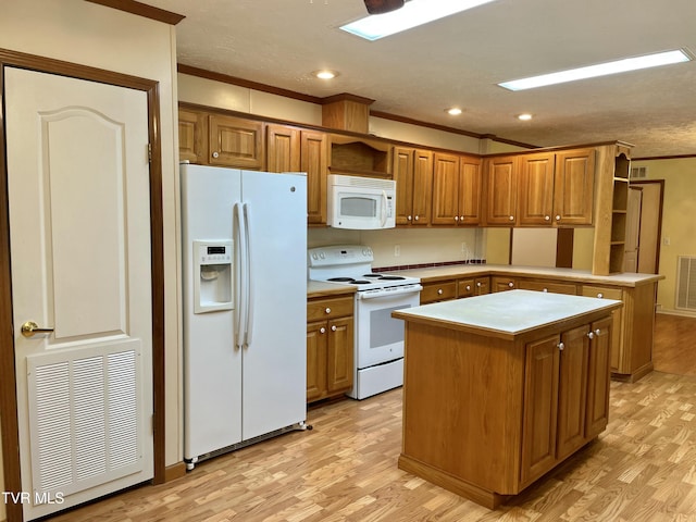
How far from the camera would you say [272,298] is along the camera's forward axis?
10.3 feet

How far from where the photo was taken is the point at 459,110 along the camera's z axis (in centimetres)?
467

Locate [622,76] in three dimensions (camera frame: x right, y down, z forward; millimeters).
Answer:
(1921, -1290, 3490)

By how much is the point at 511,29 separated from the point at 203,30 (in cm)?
168

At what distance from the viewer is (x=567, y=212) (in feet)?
16.2

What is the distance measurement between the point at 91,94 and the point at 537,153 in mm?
4214

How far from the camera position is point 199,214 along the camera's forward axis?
2.75 meters

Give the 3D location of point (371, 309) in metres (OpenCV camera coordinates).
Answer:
(0.18, 0.38, 3.93)

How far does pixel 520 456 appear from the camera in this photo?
93.4 inches

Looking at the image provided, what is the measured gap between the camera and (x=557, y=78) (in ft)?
11.9

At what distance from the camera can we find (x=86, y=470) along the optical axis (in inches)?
94.8

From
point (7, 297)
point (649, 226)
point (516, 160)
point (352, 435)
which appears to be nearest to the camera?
point (7, 297)

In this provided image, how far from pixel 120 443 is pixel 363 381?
1.90 metres

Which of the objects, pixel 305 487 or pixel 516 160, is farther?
pixel 516 160

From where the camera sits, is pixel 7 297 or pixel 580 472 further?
pixel 580 472

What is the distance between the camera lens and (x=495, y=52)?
3068 millimetres

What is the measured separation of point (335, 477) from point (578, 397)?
4.73 ft

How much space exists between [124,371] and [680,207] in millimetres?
7871

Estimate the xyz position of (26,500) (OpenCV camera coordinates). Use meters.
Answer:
(-1.44, 1.08, 2.24)

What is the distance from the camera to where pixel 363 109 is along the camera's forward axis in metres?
4.34

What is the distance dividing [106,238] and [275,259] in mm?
1017

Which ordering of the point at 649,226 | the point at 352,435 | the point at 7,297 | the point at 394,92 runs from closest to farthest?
1. the point at 7,297
2. the point at 352,435
3. the point at 394,92
4. the point at 649,226

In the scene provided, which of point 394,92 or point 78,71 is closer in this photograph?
point 78,71
